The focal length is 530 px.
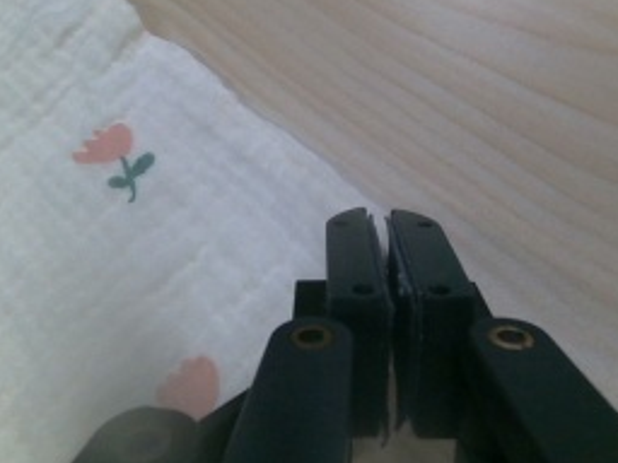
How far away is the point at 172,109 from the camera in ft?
0.513

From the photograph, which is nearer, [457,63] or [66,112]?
[457,63]

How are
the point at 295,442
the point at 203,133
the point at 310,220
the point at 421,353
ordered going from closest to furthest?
1. the point at 295,442
2. the point at 421,353
3. the point at 310,220
4. the point at 203,133

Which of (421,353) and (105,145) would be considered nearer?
(421,353)

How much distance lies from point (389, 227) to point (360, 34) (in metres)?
0.081

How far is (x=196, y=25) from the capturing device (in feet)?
0.566

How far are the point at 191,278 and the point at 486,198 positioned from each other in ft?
0.238

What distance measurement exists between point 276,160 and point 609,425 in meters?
0.102

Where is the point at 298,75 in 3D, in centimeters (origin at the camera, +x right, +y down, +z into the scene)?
(-0.3, -4.5, 15.2)

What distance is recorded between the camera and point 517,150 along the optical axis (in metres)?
0.124

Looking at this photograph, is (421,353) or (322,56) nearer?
(421,353)

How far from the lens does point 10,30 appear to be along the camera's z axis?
19.5 cm

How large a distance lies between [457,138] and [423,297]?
67mm

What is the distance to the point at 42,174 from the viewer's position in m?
0.156

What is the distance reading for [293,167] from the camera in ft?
0.449

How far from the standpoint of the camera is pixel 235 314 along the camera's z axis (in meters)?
0.121

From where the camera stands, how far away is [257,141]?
144mm

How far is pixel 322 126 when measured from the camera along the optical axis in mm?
141

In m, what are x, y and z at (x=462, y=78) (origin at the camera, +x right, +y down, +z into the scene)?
(0.041, -0.041, 0.138)

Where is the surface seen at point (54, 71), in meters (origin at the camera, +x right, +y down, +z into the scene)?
(-0.085, -0.054, 0.178)

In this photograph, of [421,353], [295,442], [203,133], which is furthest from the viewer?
[203,133]

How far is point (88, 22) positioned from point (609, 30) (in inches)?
6.58
